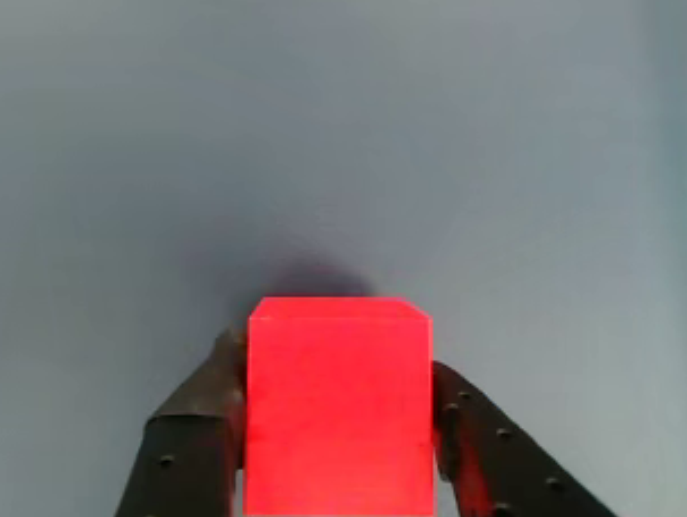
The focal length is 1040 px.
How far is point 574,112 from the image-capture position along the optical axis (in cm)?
20.6

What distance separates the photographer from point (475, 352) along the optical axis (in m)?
0.194

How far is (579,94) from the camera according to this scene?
0.678 feet

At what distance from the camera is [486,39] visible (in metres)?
0.204

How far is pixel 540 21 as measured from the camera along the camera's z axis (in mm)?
207

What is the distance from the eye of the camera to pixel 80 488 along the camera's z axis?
0.176 m

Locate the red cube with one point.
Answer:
(338, 411)

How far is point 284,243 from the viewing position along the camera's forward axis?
19.1 cm
